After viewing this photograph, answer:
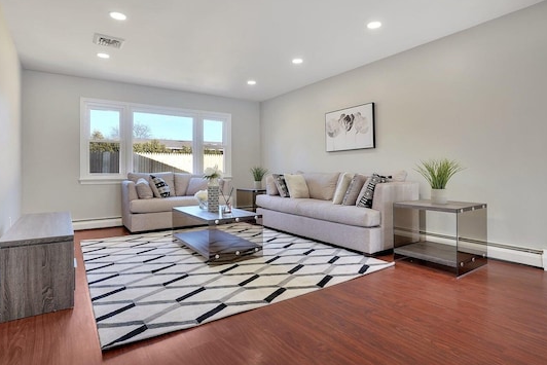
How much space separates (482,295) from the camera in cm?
226

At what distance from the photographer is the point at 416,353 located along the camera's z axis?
1553mm

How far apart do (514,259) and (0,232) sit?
4960 millimetres

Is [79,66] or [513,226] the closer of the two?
[513,226]

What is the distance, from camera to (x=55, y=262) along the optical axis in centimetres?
207

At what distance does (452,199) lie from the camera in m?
3.42

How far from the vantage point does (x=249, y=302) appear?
2176 mm

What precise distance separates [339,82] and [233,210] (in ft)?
9.18

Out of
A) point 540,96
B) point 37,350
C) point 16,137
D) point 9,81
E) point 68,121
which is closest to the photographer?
point 37,350

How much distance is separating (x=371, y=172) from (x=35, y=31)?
14.6ft

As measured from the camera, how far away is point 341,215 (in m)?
3.50

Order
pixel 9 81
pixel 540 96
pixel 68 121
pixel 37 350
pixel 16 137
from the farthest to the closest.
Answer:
pixel 68 121 > pixel 16 137 > pixel 9 81 > pixel 540 96 > pixel 37 350

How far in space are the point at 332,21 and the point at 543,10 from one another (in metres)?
1.94

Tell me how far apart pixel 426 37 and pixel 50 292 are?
4300 millimetres

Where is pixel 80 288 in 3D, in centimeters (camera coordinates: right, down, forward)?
(-156, 86, 253)

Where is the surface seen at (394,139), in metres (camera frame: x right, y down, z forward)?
(1.65, -0.59, 4.07)

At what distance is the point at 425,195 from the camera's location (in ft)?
12.3

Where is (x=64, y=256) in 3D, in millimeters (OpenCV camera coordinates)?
(-1407, 496, 2096)

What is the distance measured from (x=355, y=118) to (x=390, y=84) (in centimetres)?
71

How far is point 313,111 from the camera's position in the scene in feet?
17.8

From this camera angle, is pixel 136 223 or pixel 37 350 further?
pixel 136 223

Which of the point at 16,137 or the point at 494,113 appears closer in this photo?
the point at 494,113

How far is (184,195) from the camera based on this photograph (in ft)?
18.0
